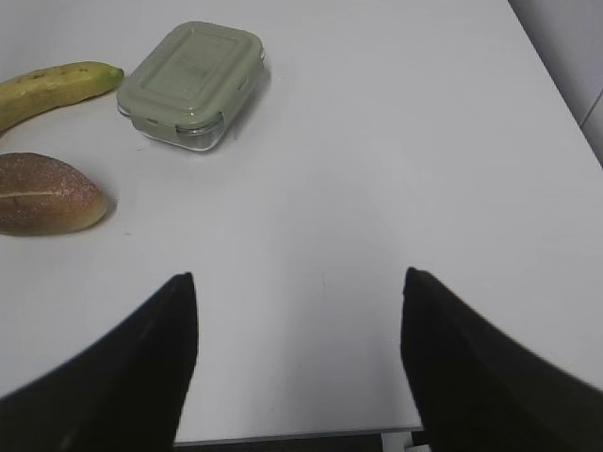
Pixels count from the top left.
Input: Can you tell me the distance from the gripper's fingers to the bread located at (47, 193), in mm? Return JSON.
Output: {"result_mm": 313}
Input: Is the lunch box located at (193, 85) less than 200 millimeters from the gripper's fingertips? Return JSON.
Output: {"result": false}
